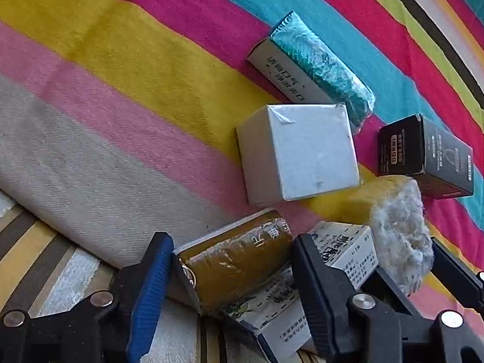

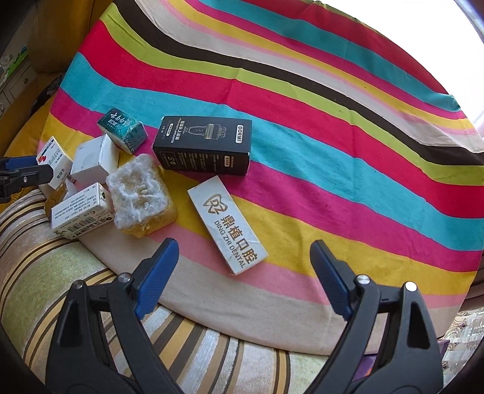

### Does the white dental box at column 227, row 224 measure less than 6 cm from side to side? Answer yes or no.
yes

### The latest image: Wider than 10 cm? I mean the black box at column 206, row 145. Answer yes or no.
no

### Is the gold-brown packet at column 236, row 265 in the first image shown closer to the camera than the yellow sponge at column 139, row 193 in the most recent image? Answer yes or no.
yes

